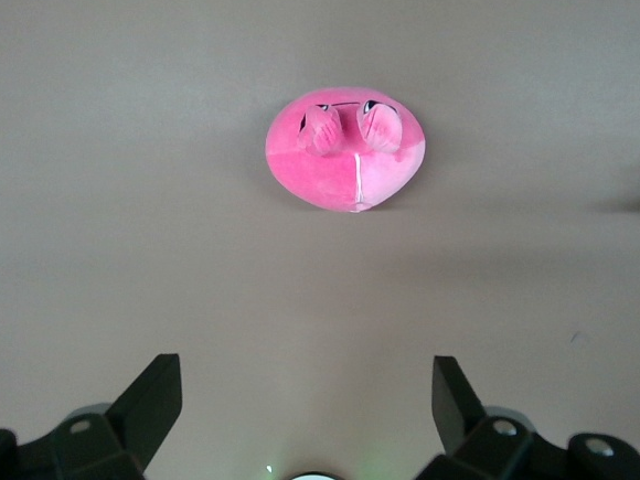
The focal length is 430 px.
Operator: My fingers need to get to the pink toy. Left or right, up or down, forward or back, by how much each in metres? No need to be exact.
Robot: 0.02 m right, 0.11 m up and 0.30 m forward, relative to the hand.
